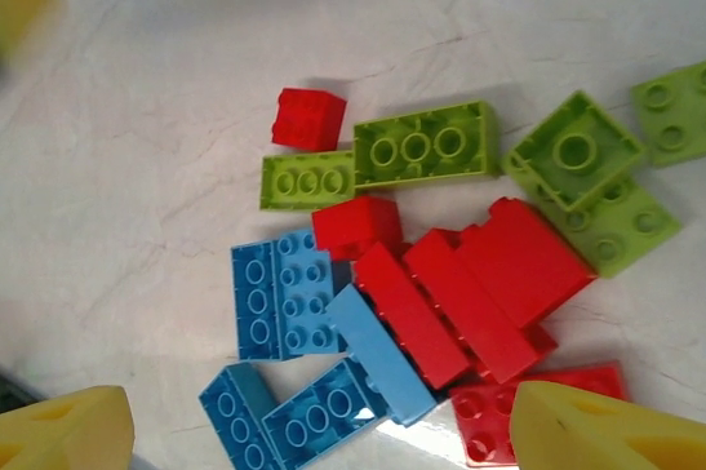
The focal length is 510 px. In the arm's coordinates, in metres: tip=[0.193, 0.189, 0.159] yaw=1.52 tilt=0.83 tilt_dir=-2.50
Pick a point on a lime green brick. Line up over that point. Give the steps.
Lime green brick: pixel (312, 181)
Spot straight below the gripper: (503, 348)
Error right in the picture ≈ -0.102 m
Error up in the picture ≈ 0.082 m
Picture right, in the arm's axes = (cos(yaw), sin(yaw)) = (cos(1.52), sin(1.52)) = (0.051, 0.999)
Picture up, in the arm's axes = (-sin(yaw), cos(yaw)) = (-0.999, 0.051)
Move = error right × picture right + error up × picture up = -0.102 × (0.051, 0.999) + 0.082 × (-0.999, 0.051) = (-0.087, -0.098) m
New position = tip + move = (0.193, 0.189) + (-0.087, -0.098) = (0.106, 0.091) m
Distance to move = √((-0.087)² + (-0.098)²) = 0.131 m
Lined up already (within 0.02 m)? 0.131 ≥ 0.02, so no
